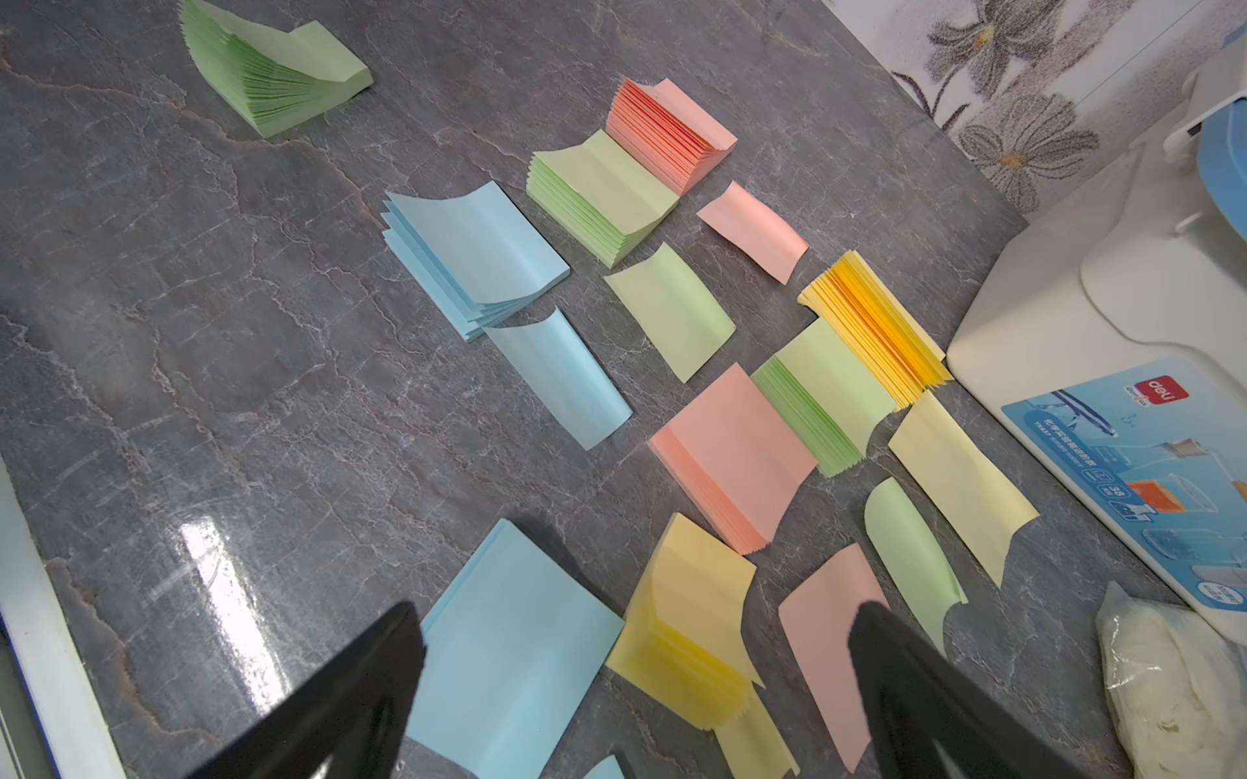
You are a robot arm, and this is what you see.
1. Name the side of the pink page at [738, 215] where the blue page at [547, 352] isn't, left or right.
Right
2. Does nudging the green page at [903, 539] on its right side, as the camera sees it, move it farther or closer, relative to the blue page at [547, 352]?
Closer
3. If this photo were rotated 180 degrees, which would then sit nearer the bottom edge, the green page at [903, 539] or the pink page at [738, 215]?
The pink page
4. If a horizontal line swept down the image from its top edge, which would it touch first, the pink page at [738, 215] or the green page at [903, 539]?
The pink page
